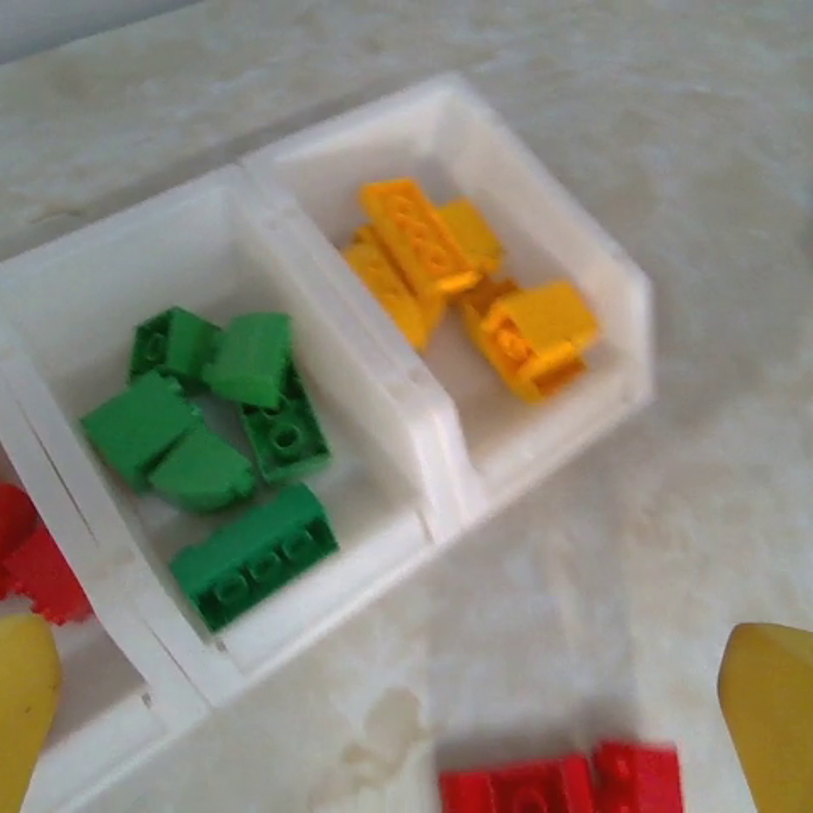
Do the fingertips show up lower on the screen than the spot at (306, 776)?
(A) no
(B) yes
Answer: A
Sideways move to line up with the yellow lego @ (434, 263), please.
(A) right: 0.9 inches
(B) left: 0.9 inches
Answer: A
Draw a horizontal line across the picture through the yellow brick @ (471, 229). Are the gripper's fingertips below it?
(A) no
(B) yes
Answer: B
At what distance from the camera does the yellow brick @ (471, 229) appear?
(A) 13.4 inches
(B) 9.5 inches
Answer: A
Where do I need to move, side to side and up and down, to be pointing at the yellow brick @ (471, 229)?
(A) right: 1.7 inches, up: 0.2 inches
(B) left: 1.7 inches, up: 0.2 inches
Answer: A
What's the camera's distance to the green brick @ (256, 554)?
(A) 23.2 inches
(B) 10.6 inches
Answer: B
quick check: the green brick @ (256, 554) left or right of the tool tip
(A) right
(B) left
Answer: B
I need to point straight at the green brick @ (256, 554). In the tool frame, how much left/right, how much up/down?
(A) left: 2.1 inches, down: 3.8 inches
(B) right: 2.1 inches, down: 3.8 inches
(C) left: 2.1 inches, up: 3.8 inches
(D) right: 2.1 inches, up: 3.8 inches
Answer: A
